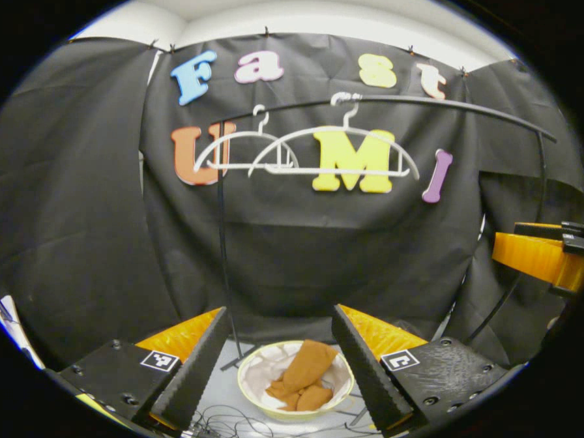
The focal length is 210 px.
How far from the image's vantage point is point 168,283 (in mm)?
991

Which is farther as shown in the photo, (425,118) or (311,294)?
(311,294)

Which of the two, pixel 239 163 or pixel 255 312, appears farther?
pixel 255 312

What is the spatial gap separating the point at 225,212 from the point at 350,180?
54.7cm

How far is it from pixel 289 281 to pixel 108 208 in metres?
0.887

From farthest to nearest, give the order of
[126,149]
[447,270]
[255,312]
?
1. [255,312]
2. [447,270]
3. [126,149]

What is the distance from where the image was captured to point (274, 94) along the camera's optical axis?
71.0cm

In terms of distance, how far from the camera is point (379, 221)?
82.7 centimetres

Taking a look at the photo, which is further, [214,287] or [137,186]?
[214,287]

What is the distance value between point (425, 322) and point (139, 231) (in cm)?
158.0

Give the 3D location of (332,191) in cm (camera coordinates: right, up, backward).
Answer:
(16.3, 12.3, -81.5)

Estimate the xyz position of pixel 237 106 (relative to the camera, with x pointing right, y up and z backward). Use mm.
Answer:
(-219, 532, -729)

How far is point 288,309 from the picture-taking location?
0.996m

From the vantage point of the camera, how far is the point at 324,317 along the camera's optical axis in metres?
0.998

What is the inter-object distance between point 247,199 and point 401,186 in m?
0.653

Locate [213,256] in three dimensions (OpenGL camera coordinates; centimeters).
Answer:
(-37.7, -20.5, -93.8)

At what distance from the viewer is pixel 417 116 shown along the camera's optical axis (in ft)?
2.229

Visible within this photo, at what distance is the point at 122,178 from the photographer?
25.06 inches

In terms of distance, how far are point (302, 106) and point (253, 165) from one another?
0.426 metres

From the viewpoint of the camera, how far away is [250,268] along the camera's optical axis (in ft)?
3.096

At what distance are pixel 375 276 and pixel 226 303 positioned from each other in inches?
31.66

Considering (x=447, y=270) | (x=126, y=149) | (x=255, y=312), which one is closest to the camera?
(x=126, y=149)

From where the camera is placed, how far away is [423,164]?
2.449 feet
